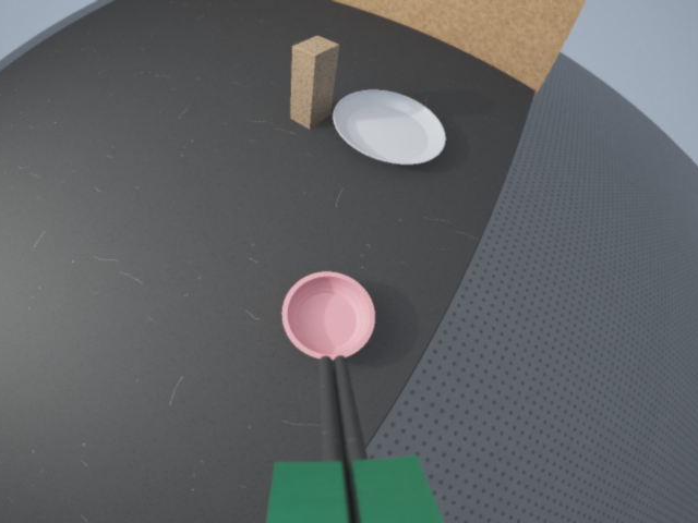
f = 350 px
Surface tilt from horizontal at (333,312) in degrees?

0 deg

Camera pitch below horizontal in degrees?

61 deg

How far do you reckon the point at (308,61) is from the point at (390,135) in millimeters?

161 mm

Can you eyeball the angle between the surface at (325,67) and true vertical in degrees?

0 deg

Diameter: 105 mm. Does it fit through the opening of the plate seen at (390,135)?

yes

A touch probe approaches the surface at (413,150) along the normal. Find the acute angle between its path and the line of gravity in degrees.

1 deg

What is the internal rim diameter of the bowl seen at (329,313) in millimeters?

77 mm

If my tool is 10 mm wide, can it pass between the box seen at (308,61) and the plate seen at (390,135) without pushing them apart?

no

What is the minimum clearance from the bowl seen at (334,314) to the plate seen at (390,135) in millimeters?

171 mm

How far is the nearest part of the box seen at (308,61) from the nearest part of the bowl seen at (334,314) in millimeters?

233 mm

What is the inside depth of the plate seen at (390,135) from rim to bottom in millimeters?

16 mm

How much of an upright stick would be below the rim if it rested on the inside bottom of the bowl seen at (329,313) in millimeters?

18 mm

